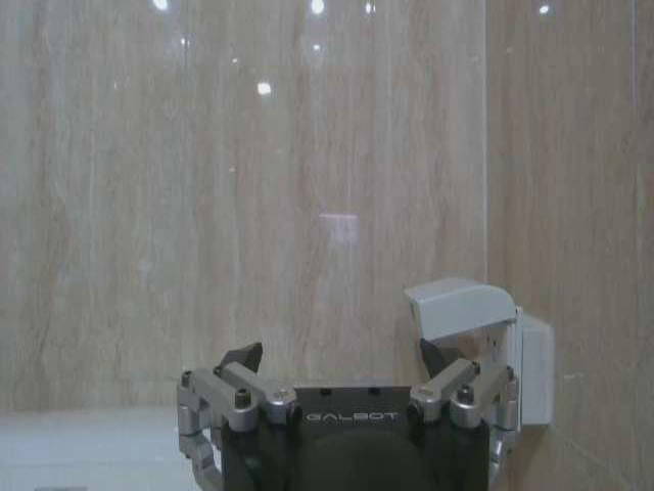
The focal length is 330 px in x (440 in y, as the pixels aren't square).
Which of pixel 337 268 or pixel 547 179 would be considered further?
pixel 337 268

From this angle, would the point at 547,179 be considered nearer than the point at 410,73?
Yes

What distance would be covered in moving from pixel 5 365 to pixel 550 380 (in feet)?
2.40

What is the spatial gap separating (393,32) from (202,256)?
421mm

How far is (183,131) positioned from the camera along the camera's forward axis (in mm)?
532

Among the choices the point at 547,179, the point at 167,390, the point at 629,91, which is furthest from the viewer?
the point at 167,390

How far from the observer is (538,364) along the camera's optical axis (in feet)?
1.19

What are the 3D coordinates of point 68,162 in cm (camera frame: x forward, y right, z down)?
(51.8, -41.2, -10.8)

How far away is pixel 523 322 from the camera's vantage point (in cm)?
38.9

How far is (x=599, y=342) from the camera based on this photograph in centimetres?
28.1

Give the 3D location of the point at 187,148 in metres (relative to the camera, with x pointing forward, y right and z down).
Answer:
(0.531, -0.229, -0.126)

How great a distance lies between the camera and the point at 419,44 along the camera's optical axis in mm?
562

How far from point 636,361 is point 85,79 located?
73.5 cm

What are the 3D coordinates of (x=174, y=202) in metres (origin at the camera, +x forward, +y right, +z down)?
(0.524, -0.247, -0.061)

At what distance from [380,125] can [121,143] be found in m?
0.42

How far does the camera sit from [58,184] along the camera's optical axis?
0.52m

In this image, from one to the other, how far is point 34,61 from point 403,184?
1.997ft

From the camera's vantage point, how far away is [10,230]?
1.662 ft

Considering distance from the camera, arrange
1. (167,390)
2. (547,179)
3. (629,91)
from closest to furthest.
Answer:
(629,91) < (547,179) < (167,390)

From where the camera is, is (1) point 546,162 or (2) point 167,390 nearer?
(1) point 546,162

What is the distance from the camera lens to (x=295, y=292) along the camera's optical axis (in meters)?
0.53

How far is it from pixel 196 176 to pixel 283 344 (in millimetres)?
243

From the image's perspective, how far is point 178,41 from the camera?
1.775ft
